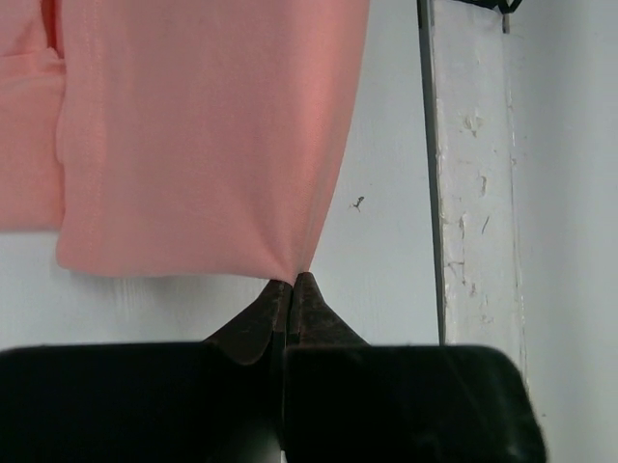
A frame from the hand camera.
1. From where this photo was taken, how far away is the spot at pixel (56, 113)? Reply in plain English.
The image puts the spot at pixel (56, 113) at a depth of 21.4 centimetres.
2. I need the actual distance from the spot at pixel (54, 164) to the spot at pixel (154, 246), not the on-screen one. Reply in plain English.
The spot at pixel (154, 246) lies at a distance from the spot at pixel (54, 164) of about 7.8 centimetres.
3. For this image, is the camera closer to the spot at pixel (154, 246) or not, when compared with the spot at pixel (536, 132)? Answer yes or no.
yes
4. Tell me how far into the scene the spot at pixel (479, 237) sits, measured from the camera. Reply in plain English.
As far as I can tell, the spot at pixel (479, 237) is 34.3 centimetres from the camera.
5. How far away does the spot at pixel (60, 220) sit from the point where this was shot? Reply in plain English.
From the viewpoint of this photo, the spot at pixel (60, 220) is 22.2 centimetres away.
